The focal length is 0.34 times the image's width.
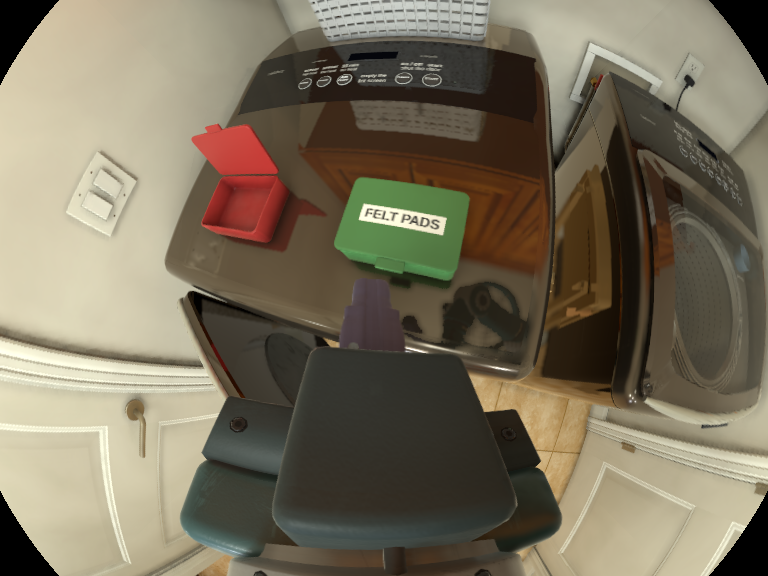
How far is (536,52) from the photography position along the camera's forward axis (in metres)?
0.30

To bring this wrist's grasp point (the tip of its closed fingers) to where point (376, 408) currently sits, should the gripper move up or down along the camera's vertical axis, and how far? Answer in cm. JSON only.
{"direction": "down", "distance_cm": 1.7}

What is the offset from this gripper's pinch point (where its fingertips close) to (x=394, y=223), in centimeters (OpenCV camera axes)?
(1.9, -6.9, 9.7)

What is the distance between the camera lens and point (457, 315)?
283mm

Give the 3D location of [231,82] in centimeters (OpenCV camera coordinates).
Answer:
(-40.4, -54.5, 45.8)

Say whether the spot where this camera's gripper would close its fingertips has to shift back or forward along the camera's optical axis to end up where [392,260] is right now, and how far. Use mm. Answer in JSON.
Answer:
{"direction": "forward", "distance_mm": 92}

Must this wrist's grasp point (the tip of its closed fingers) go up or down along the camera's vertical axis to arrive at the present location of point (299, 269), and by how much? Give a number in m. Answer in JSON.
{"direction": "up", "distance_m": 0.026}

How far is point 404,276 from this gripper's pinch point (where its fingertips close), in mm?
139

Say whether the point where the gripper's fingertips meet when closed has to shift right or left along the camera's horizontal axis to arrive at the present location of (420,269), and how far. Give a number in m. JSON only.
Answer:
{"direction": "right", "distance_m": 0.047}

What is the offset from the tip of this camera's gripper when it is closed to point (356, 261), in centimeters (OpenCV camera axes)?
(-2.5, -3.4, 14.8)

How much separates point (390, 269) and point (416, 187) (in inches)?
3.80

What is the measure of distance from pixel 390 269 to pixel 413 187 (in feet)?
0.31

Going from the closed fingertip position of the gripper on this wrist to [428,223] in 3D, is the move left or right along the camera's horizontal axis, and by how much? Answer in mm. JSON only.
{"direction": "right", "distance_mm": 54}

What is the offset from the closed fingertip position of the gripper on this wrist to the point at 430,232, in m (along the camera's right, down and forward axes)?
(0.055, -0.058, 0.089)

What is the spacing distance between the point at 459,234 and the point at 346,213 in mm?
124

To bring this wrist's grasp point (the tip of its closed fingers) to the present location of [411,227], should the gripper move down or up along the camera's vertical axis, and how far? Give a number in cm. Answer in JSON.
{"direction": "up", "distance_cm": 6.3}

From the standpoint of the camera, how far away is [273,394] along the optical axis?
0.42 m

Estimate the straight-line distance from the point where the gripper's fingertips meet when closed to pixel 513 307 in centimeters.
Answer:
18.9

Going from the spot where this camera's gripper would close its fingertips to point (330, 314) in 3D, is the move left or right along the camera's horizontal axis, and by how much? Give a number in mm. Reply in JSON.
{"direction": "left", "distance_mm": 56}

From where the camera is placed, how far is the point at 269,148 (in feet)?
1.28
